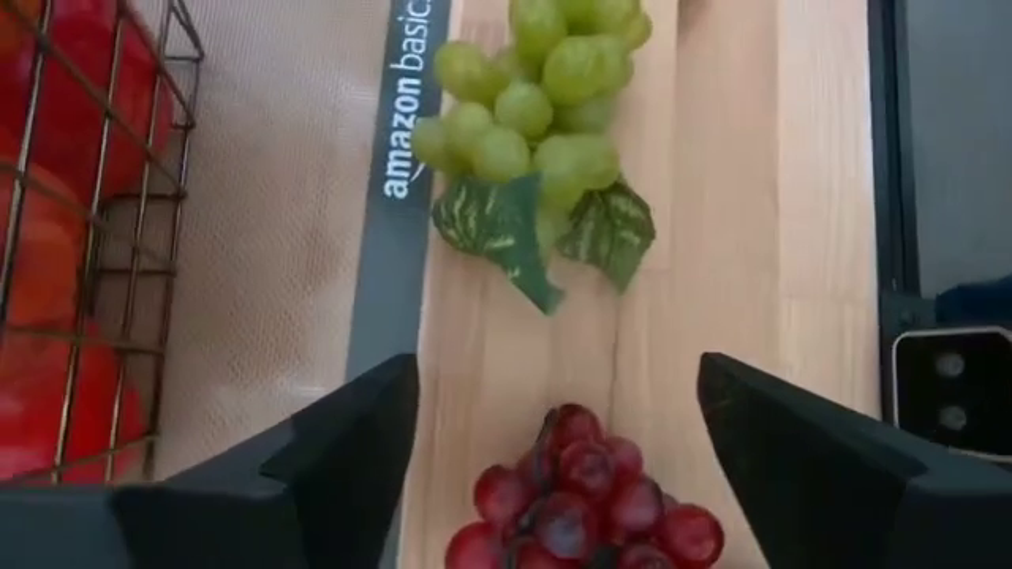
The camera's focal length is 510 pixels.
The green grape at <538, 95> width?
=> About 0.7 in
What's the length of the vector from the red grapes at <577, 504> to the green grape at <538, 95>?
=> About 4.9 in
